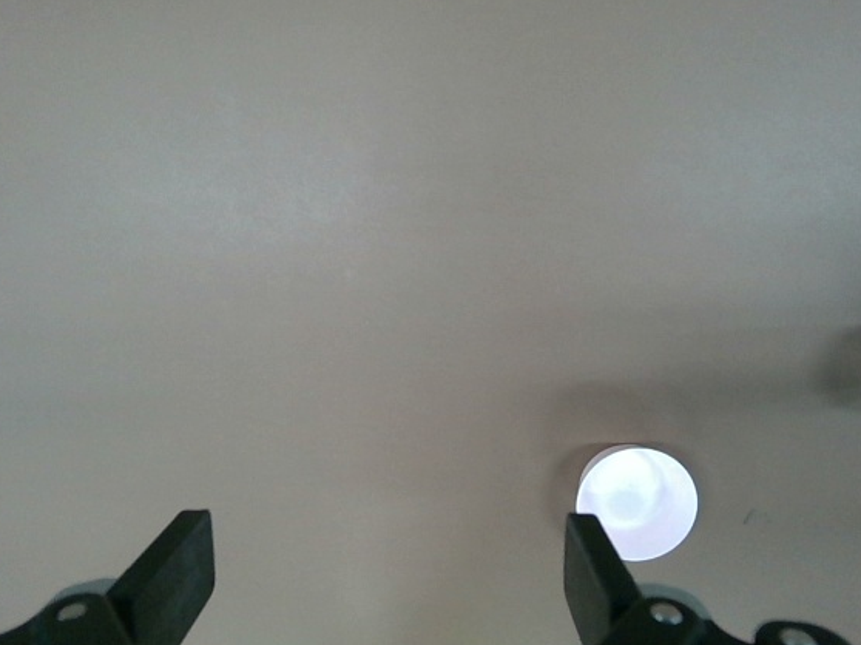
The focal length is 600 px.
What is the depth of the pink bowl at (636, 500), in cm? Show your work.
Real size: about 12.8 cm
Edges: (598, 456), (682, 542)
Size in the image = sqrt((682 - 598)^2 + (542 - 456)^2) = 120 px
Depth = focal length * real size / size in the image = 600 * 12.8 / 120 = 64.0 cm
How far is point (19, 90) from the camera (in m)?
0.61
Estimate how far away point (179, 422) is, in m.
0.66
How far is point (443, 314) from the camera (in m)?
0.62
